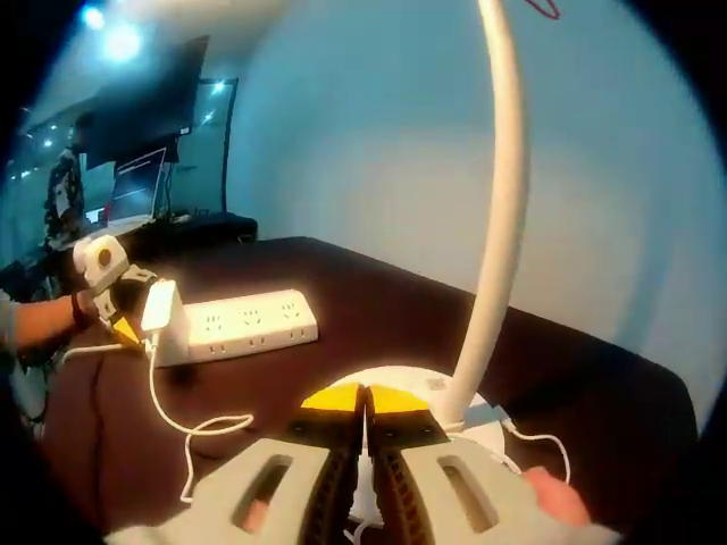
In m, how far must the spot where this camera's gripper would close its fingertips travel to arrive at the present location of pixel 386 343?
0.135

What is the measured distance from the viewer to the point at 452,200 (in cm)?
41.8

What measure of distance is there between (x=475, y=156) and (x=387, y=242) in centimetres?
28.7

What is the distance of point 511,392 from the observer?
175mm

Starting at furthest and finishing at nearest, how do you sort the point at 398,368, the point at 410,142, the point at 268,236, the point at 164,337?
1. the point at 268,236
2. the point at 410,142
3. the point at 398,368
4. the point at 164,337

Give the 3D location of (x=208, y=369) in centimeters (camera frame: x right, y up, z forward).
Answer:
(-15.3, -9.3, 18.4)

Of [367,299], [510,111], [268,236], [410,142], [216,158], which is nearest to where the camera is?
[510,111]

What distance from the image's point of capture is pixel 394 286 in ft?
1.399

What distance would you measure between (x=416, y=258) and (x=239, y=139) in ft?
6.309

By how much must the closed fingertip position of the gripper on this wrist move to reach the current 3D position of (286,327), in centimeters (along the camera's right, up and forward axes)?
(-9.1, 0.1, 10.3)

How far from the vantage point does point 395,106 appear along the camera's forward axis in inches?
18.17

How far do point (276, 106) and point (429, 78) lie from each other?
947mm

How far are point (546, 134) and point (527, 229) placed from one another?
16.8 cm

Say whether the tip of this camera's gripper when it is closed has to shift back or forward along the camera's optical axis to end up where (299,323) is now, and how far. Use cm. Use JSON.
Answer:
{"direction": "forward", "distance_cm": 11.1}

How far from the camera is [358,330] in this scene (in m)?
0.282

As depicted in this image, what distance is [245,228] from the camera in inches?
51.72

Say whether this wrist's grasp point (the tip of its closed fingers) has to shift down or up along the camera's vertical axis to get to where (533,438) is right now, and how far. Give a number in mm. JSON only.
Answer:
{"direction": "down", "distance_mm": 71}

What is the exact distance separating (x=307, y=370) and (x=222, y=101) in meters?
2.883

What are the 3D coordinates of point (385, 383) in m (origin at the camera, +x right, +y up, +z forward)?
(0.016, -0.089, 0.181)

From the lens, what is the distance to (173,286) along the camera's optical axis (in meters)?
0.169

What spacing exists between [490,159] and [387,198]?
0.850 ft

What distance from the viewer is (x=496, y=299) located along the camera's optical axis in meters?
0.101

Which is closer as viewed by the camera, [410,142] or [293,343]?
[293,343]

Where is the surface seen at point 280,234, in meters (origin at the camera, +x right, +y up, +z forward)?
(-0.405, 0.188, 1.074)

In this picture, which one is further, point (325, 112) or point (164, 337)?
point (325, 112)

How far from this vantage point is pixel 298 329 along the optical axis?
236 millimetres

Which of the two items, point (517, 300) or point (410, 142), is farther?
point (410, 142)
